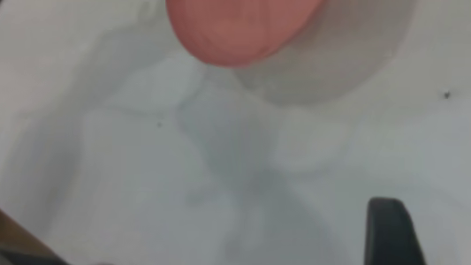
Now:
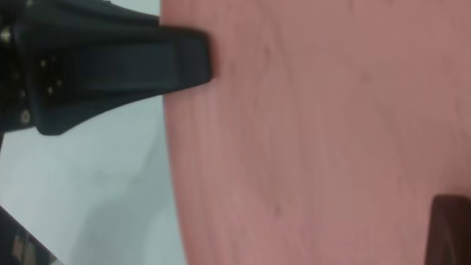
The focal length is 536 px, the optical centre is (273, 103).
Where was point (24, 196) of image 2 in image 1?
out of view
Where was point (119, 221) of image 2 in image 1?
[91, 188]
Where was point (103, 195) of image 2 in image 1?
[76, 164]
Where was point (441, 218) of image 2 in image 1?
on the gripper
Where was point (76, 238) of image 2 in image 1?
[36, 202]
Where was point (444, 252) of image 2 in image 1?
on the gripper
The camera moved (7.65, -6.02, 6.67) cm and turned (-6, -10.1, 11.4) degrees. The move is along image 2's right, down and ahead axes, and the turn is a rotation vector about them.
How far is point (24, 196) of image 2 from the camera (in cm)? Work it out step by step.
Match in image 1: out of view, so can't triangulate
Depth by eye ≈ 67.5 cm
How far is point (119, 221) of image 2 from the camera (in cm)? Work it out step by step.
Match in image 1: (91, 188)
Lens distortion: small
Corrected for the turn = (91, 188) rotated by (6, 10.1, -11.4) degrees = (206, 152)
Disparity in x = 206 - 119 = 87 px
Pixels from centre = 206 - 273 = -67 px
Depth = (focal length · move right - pixels from centre · move ahead) / disparity = (536 · 7.65 - (-67) · 6.67) / 87 = (4100.4 - (-446.89)) / 87 = 4547.29 / 87 = 52.3 cm
